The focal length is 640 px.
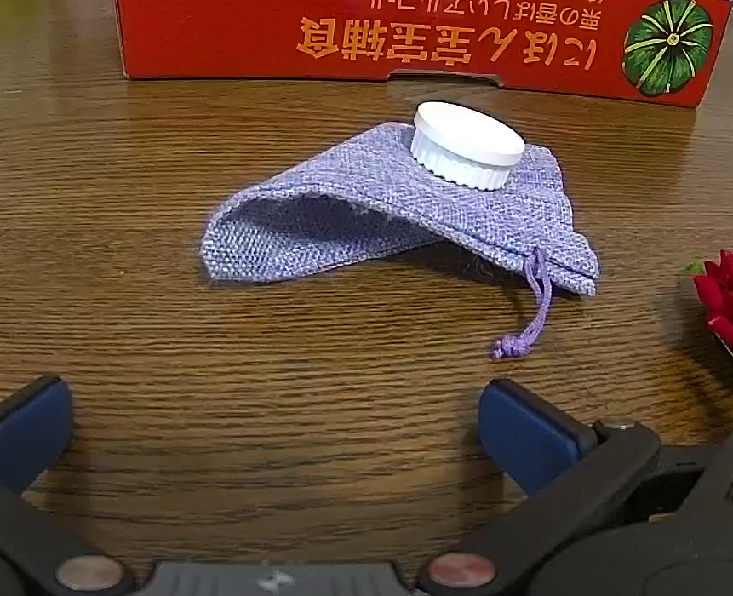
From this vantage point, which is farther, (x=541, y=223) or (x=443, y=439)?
(x=541, y=223)

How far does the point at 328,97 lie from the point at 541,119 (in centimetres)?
10.5

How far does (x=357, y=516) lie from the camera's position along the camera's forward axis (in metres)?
0.141

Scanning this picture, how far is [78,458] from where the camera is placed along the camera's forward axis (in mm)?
142

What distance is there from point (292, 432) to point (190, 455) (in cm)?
2.6

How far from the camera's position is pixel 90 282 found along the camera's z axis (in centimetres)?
18.6

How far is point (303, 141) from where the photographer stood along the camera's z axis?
0.841ft

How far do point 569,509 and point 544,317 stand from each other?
0.364 ft

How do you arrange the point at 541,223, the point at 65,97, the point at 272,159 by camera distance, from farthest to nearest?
the point at 65,97 → the point at 272,159 → the point at 541,223

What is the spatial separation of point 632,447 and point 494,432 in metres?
0.050

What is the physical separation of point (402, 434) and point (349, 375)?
23 millimetres

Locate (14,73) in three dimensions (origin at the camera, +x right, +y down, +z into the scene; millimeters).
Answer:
(-190, -120, 291)

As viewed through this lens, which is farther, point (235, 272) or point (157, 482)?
point (235, 272)

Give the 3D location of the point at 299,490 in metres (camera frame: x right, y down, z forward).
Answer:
(-0.015, 0.046, 0.145)

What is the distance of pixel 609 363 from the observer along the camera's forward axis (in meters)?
0.183

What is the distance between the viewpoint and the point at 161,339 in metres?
0.173

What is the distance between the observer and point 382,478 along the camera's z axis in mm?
150

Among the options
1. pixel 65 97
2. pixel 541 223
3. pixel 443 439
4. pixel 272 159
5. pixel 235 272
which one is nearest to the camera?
pixel 443 439

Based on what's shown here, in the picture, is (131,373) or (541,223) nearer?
(131,373)

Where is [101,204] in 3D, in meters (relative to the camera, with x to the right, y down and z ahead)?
(-0.096, -0.033, 0.215)

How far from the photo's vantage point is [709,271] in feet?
0.623

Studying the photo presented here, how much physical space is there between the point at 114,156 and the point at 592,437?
21.0 centimetres

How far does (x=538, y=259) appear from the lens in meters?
0.191
